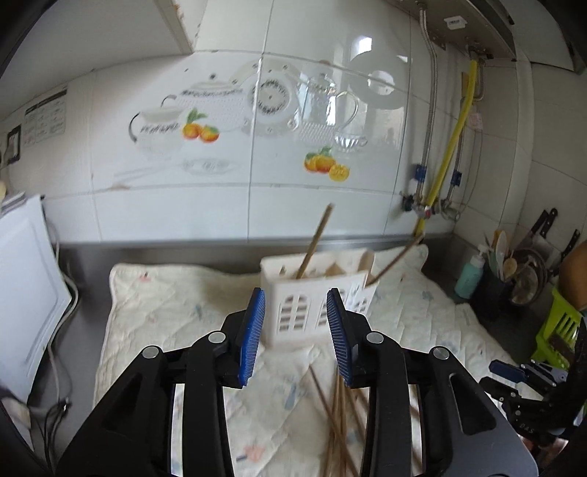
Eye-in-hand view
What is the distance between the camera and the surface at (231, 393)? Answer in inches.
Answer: ~9.8 inches
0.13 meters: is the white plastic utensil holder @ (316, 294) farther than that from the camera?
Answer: yes
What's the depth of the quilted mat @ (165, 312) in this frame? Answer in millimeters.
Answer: ~364 millimeters
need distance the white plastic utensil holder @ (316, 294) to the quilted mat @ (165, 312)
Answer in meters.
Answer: ~0.291 meters
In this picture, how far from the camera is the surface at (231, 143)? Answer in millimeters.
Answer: ~361 millimeters
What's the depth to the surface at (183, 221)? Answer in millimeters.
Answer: ~394 millimeters
